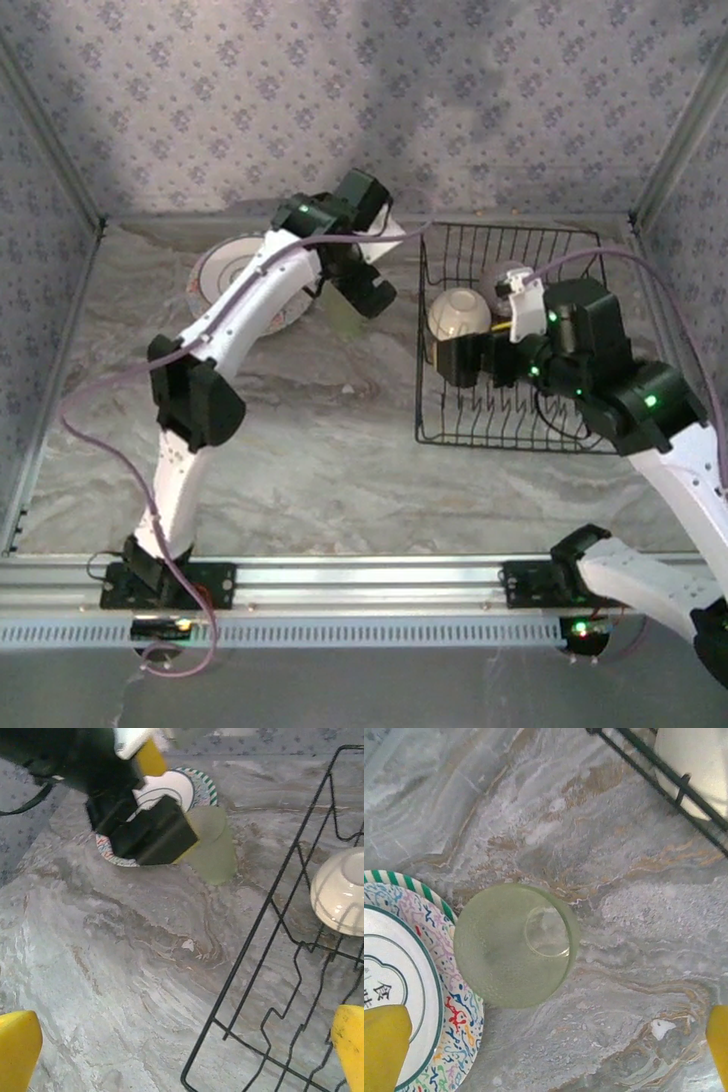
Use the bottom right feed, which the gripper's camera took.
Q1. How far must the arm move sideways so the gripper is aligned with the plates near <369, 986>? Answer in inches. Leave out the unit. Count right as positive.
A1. -8.1

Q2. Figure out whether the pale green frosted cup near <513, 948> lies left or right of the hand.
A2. left

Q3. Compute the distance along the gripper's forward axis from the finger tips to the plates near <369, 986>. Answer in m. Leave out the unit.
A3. 0.184

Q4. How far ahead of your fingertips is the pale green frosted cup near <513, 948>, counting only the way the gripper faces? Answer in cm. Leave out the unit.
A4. 9.1

